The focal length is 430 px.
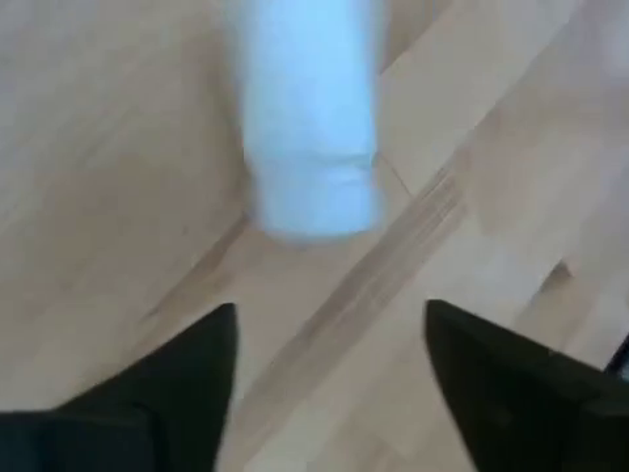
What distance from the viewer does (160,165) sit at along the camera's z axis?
0.435 feet

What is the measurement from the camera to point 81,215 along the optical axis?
4.86 inches

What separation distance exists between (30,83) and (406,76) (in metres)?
0.132

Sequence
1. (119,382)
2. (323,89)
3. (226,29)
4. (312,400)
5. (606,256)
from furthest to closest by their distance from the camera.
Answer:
1. (606,256)
2. (312,400)
3. (226,29)
4. (323,89)
5. (119,382)

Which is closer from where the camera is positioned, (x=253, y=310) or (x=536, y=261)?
(x=253, y=310)

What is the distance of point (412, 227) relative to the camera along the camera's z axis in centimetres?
18.4

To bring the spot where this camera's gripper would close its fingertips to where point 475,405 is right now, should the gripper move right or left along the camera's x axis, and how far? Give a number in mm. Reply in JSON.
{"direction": "right", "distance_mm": 28}

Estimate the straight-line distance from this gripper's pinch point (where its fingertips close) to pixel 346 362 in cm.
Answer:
7.6

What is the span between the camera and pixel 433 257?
193 millimetres

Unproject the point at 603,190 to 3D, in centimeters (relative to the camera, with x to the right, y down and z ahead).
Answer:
(16.1, -2.5, 24.6)

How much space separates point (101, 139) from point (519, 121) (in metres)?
0.183

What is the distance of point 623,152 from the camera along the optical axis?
0.819 ft

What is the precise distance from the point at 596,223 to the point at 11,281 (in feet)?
0.919

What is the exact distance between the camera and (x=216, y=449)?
0.280 feet

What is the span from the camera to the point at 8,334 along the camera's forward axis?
11.8 centimetres

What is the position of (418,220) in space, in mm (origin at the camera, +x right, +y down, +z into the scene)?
(45, -6, 186)

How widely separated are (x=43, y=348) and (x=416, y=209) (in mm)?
147

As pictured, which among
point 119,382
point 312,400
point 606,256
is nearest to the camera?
point 119,382

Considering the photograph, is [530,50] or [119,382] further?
[530,50]

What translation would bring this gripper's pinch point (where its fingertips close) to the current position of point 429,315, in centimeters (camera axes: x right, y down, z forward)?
(2.5, -0.1, -0.4)

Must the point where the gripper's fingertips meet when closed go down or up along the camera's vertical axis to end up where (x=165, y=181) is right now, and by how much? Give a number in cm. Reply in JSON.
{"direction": "up", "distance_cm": 3.8}

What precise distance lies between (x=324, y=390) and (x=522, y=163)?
143 mm

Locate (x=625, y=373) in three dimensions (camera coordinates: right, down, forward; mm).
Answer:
(200, 88, 282)

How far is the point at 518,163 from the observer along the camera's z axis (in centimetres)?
21.0

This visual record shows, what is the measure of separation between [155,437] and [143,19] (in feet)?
0.391

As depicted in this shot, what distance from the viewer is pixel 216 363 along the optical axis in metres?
0.083

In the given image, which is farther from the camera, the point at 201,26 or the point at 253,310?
the point at 253,310
